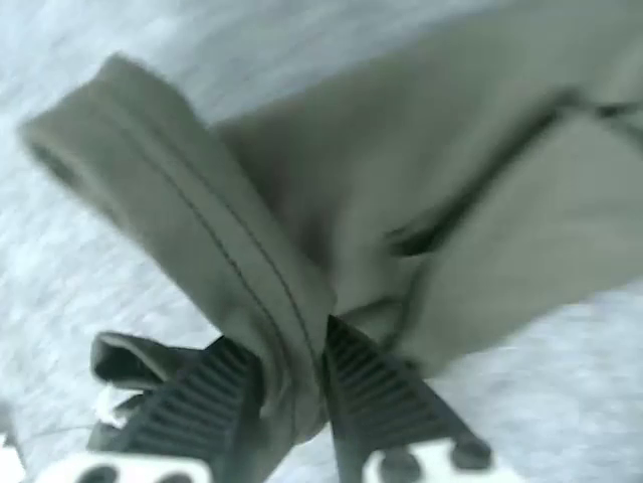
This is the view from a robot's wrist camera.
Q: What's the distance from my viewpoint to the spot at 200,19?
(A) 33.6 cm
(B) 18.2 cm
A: (B) 18.2 cm
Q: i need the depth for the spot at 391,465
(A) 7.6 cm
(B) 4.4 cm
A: (A) 7.6 cm
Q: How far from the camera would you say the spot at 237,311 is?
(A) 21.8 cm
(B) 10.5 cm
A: (B) 10.5 cm
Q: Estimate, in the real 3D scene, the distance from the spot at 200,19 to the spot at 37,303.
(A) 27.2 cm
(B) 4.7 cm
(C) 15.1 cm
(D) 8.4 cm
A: (C) 15.1 cm
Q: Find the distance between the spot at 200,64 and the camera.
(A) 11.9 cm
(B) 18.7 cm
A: (B) 18.7 cm
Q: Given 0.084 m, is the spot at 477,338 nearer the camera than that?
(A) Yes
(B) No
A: (B) No
